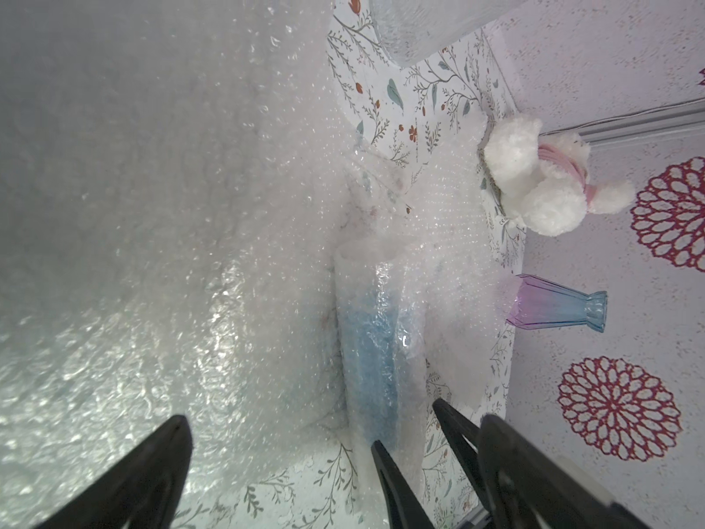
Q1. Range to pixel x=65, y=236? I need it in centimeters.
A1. 12.4

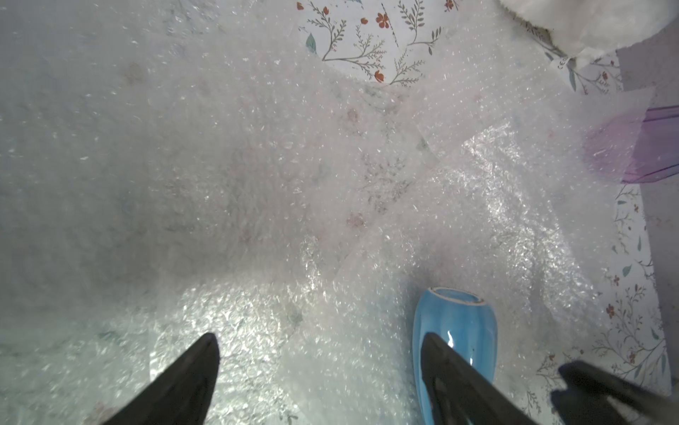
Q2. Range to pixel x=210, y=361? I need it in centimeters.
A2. 8.7

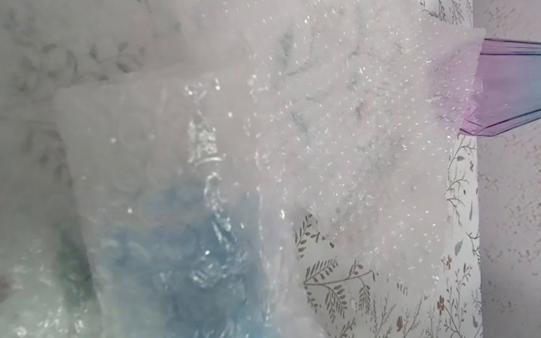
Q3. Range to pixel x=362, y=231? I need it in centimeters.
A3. 28.2

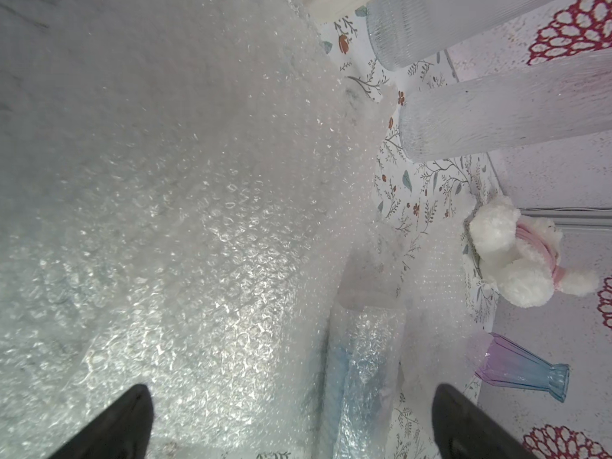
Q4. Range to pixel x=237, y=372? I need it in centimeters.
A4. 22.5

